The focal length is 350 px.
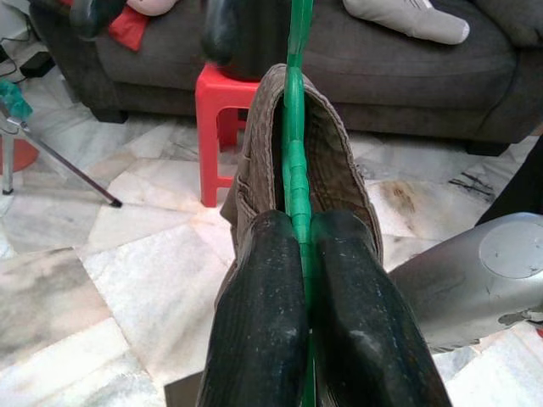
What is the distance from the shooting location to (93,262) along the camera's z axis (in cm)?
100.0

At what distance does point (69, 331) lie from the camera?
86.2 centimetres

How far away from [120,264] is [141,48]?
69.3 centimetres

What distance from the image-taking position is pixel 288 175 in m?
0.110

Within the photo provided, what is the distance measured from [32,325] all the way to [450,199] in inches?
50.40

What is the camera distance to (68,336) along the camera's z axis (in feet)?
2.808

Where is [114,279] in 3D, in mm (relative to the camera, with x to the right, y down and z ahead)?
(-453, 214, 964)

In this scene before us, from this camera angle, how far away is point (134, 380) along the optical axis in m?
0.791

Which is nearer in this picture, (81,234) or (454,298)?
(454,298)

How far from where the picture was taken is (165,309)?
908 mm

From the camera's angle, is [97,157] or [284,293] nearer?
[284,293]

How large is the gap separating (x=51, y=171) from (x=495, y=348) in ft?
4.908

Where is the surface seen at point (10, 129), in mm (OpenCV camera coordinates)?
(-727, -204, 938)

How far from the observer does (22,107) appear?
1163mm

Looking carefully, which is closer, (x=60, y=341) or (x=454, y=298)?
(x=454, y=298)

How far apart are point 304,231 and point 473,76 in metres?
1.155

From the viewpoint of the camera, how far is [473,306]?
0.972 feet

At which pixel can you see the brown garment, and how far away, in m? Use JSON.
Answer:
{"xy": [330, 162], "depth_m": 0.151}

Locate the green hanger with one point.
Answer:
(294,169)
